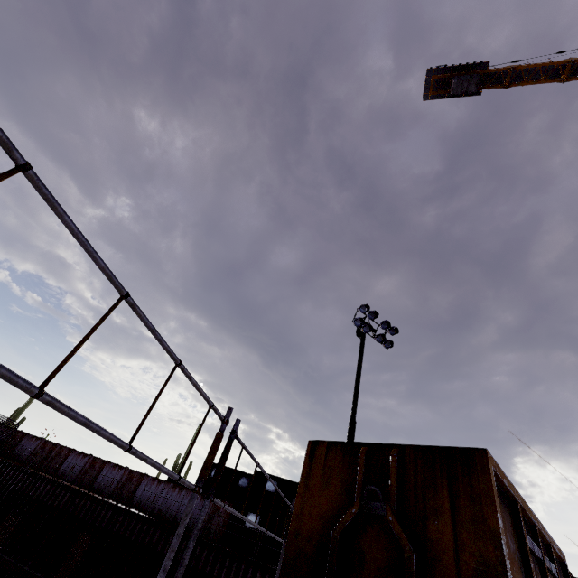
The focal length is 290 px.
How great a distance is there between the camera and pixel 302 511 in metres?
2.97

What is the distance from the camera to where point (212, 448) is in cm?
232

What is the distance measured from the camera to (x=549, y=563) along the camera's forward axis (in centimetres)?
315

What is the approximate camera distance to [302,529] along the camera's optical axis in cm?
285

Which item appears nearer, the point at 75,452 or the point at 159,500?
the point at 159,500

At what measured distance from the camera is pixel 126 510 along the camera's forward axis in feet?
64.7

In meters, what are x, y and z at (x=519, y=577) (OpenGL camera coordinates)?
(1.85, -2.31, -2.32)

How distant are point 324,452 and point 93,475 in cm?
2991

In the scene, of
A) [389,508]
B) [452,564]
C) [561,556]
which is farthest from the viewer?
[561,556]

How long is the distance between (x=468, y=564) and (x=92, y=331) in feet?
9.28

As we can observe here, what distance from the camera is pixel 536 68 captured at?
3275 cm

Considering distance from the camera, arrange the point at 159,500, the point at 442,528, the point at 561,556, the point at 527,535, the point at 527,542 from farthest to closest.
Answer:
the point at 159,500, the point at 561,556, the point at 527,535, the point at 527,542, the point at 442,528

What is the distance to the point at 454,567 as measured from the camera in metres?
2.04

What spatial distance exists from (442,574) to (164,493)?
87.5ft

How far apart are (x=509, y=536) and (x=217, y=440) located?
2587 millimetres

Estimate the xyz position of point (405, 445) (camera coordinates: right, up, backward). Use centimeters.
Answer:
(113, -151, -278)

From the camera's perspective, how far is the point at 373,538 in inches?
96.5

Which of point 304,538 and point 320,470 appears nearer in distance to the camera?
point 304,538

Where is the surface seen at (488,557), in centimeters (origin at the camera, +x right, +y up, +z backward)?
(136, -184, -198)

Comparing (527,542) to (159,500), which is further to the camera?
(159,500)

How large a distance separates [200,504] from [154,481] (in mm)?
4396

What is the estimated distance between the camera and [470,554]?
6.70 feet

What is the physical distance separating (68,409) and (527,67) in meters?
49.1
